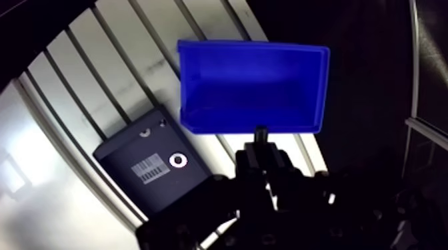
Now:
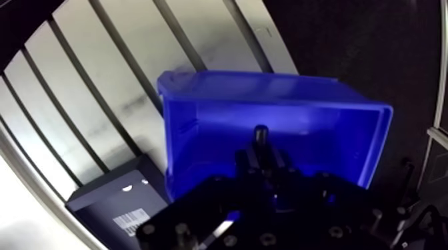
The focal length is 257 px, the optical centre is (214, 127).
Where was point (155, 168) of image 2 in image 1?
[169, 116]
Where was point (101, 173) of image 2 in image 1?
[124, 125]
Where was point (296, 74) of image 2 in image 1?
[266, 40]
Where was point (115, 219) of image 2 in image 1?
[133, 168]
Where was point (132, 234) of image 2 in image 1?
[146, 183]
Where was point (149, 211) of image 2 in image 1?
[163, 156]
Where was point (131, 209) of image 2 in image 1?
[147, 154]
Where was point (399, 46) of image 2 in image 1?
[371, 43]
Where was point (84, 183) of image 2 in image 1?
[108, 137]
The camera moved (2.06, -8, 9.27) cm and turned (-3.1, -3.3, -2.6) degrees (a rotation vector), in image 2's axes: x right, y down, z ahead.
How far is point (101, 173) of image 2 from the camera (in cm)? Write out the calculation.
In image 1: (124, 125)
Lens distortion: too large to triangulate
Depth ≈ 26.7 cm
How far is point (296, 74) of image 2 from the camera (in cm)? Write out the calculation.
In image 1: (266, 40)
Lens distortion: too large to triangulate
Depth ≈ 21.6 cm
